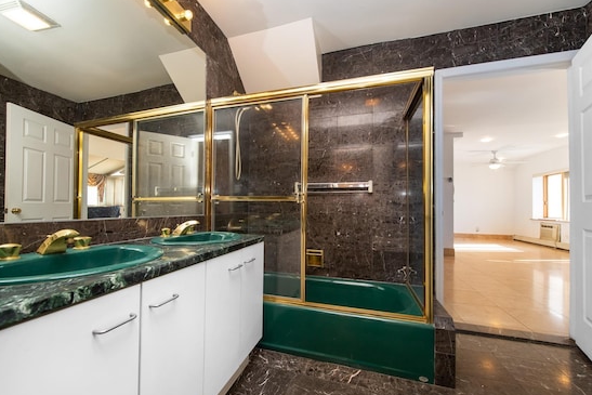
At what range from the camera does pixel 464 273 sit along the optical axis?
3.98 meters

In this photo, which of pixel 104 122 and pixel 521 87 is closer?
pixel 104 122

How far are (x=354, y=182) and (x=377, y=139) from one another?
46 cm

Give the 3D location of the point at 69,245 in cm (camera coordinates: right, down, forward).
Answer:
(-97, 21, 103)

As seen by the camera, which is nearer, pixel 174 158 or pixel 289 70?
pixel 174 158

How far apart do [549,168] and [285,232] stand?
7.82 metres

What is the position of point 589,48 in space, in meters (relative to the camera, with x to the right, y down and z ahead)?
(1.87, -0.95, 1.81)

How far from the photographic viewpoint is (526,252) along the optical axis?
5.84 metres

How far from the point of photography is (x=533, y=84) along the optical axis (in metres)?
3.30

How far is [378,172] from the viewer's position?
2520 millimetres

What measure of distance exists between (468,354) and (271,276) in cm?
147

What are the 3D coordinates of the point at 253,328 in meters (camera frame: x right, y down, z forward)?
(-0.26, 0.79, 1.49)

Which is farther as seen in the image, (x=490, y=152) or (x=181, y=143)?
(x=490, y=152)

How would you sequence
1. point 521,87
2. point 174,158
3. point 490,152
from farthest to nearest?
1. point 490,152
2. point 521,87
3. point 174,158

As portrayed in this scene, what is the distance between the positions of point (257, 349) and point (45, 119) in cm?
173

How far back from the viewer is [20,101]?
0.92m

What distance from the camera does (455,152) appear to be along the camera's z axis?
654 centimetres

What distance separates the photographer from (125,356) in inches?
26.4

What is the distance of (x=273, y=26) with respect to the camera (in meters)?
2.23

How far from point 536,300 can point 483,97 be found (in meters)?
2.52

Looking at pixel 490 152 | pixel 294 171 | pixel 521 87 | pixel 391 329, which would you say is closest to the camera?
pixel 391 329

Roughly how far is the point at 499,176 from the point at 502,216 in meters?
1.21

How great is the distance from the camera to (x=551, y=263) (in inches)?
187
